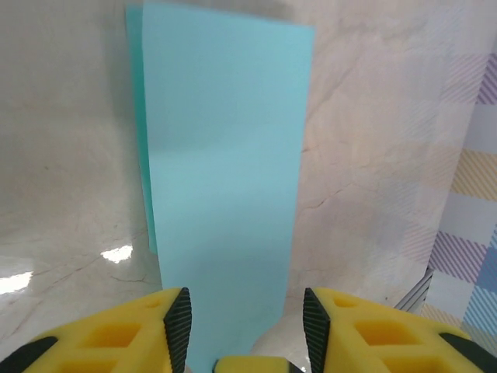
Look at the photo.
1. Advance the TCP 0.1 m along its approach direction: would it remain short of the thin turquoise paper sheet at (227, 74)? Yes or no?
No.
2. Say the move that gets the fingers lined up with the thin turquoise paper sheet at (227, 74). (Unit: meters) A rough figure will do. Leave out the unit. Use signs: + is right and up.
-0.01, 0.06
